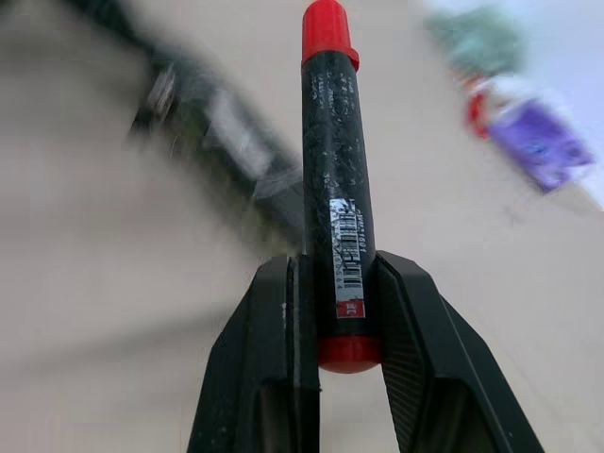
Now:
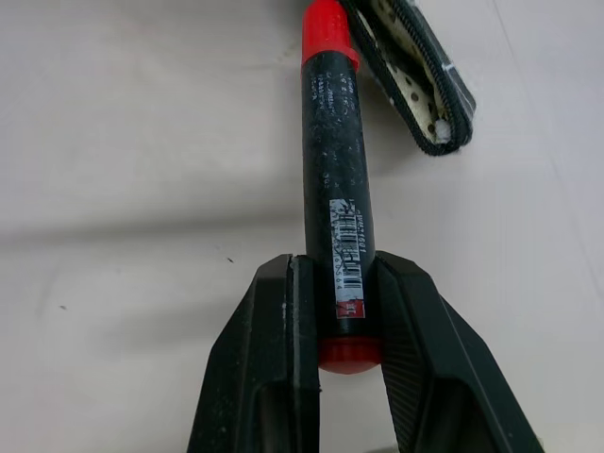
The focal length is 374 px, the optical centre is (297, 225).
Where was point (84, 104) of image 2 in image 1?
[53, 347]
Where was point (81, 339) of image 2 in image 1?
out of view
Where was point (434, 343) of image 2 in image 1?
on the gripper
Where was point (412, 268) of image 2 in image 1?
on the gripper
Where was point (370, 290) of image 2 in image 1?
on the gripper
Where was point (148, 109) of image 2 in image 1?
[107, 334]
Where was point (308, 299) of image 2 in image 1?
on the gripper
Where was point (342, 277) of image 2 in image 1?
moved
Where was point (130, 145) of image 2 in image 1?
[96, 371]
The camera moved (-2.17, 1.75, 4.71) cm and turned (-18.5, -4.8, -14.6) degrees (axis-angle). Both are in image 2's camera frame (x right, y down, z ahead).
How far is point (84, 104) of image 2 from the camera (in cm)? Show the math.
Same point in image 1: (53, 347)
Lens distortion: small
With the camera's turn undone = (53, 347) rotated by (18.5, 4.8, 14.6) degrees = (94, 165)
Disparity in y = 165 − 104 = 61 px
Pixels from centre = 165 − 225 = -60 px
Depth = (focal length × move down − pixels from centre × move ahead) / disparity = (374 × 1.75 − (-60) × 4.71) / 61 = (654.5 − (-282.6)) / 61 = 937.1 / 61 = 15.4 cm
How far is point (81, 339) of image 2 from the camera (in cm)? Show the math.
Same point in image 1: out of view, so can't triangulate
Depth by eye ≈ 12.7 cm
